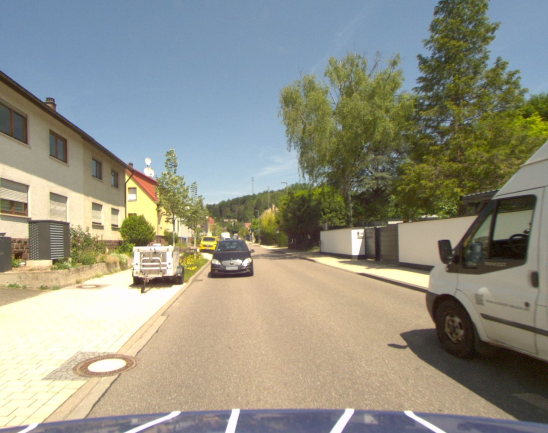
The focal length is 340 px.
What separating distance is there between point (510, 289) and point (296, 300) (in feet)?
18.4

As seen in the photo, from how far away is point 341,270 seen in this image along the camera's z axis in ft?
51.7

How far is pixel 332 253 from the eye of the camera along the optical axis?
2421cm

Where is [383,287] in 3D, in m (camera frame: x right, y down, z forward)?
(3.36, 2.23, 10.79)

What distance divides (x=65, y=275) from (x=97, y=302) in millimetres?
2664

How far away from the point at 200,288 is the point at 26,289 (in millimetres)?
5436

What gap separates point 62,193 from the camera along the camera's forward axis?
1553 cm

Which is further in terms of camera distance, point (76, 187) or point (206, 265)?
point (206, 265)

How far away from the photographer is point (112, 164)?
74.2 ft

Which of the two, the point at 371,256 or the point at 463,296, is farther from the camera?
the point at 371,256

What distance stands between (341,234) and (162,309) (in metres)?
16.0

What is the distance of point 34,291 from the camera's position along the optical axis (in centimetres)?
959

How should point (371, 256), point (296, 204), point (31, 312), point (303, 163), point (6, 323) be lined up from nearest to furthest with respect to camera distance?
point (6, 323), point (31, 312), point (371, 256), point (303, 163), point (296, 204)

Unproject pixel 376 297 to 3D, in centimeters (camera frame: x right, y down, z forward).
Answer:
(266, 216, 910)

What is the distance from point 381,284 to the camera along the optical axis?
37.8 feet

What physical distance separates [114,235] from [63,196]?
23.8ft

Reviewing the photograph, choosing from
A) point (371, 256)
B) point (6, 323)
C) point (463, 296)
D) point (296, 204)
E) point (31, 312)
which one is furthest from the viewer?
point (296, 204)

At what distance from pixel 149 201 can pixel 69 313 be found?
1182 inches

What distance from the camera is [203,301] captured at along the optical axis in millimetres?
8977

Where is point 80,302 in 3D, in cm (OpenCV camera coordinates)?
(-519, 231, 836)

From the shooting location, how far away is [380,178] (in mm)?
31355

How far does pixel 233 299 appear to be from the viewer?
356 inches

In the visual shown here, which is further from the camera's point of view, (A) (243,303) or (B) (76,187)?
(B) (76,187)
